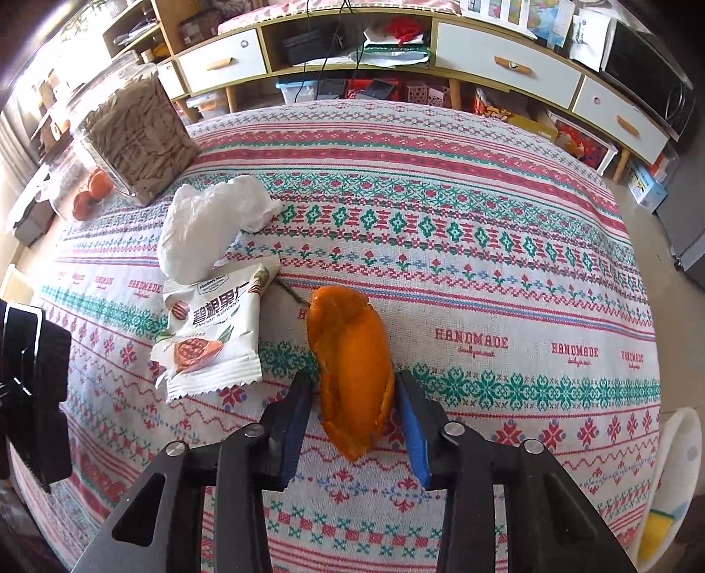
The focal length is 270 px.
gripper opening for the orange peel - 3.1cm.
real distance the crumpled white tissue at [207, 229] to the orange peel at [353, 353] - 10.3cm.
